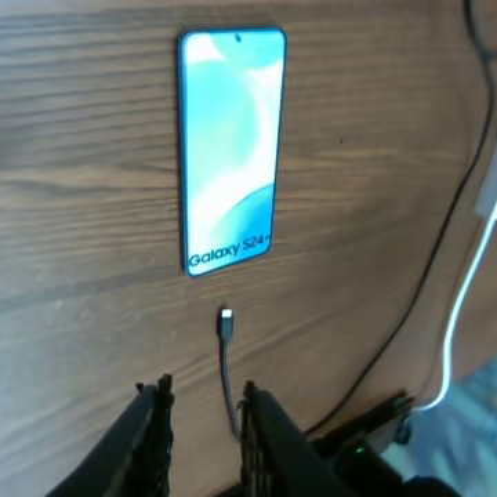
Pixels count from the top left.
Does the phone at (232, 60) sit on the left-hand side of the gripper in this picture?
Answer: no
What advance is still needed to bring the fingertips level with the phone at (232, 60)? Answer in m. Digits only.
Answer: 0.211
